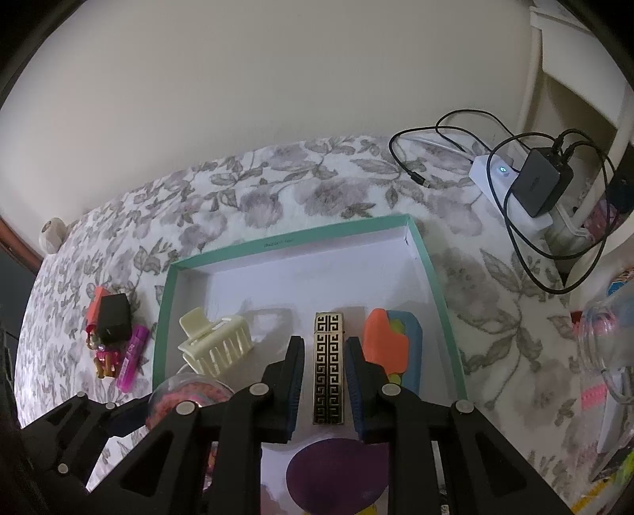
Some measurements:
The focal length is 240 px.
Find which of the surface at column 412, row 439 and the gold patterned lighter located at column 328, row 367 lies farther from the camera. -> gold patterned lighter located at column 328, row 367
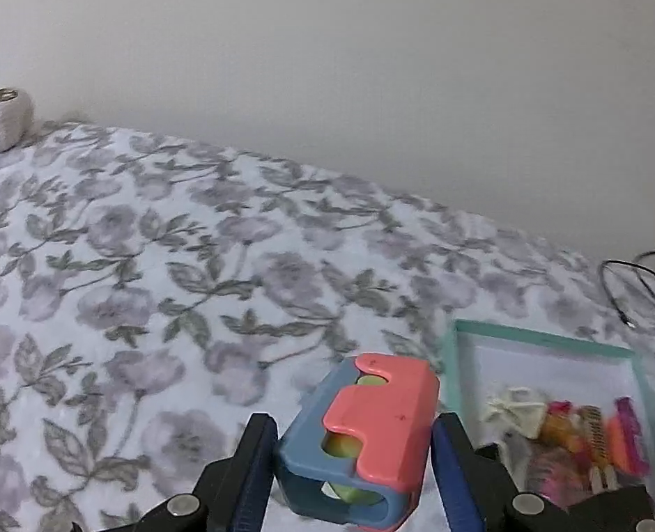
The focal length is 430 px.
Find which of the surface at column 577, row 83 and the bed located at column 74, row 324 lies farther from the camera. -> surface at column 577, row 83
